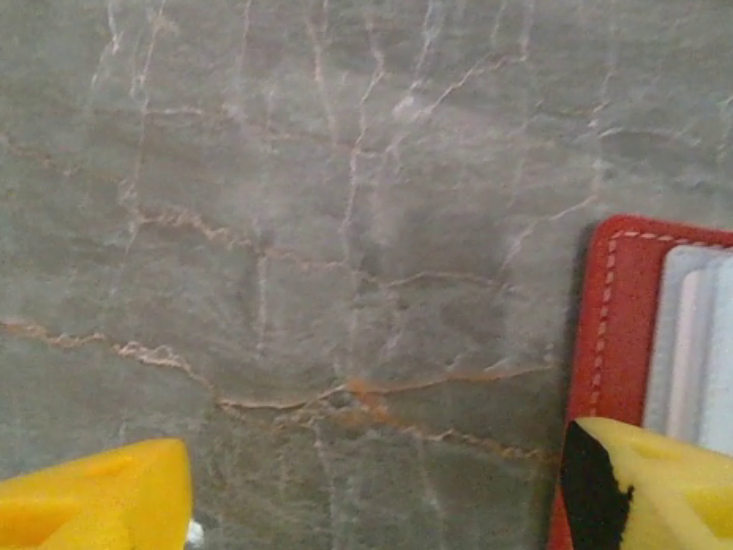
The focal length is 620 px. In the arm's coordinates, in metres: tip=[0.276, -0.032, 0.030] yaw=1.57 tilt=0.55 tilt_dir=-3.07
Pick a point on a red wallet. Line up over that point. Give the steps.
Red wallet: pixel (629, 245)
Where the gripper would land: (381, 420)
Offset right in the picture ≈ 0.046 m
Offset up in the picture ≈ 0.032 m
Picture right, in the arm's axes = (cos(yaw), sin(yaw)) = (cos(1.57), sin(1.57)) = (0.001, 1.000)
Picture up, in the arm's axes = (-sin(yaw), cos(yaw)) = (-1.000, 0.001)
Move = offset right * picture right + offset up * picture up = 0.046 * (0.001, 1.000) + 0.032 * (-1.000, 0.001) = (-0.032, 0.046) m
Target = tip + move = (0.276, -0.032) + (-0.032, 0.046) = (0.244, 0.014) m
Length of the move = sqrt((-0.032)^2 + 0.046^2) = 0.056 m
Lined up to begin with (within 0.02 m)? 0.056 >= 0.02, so no
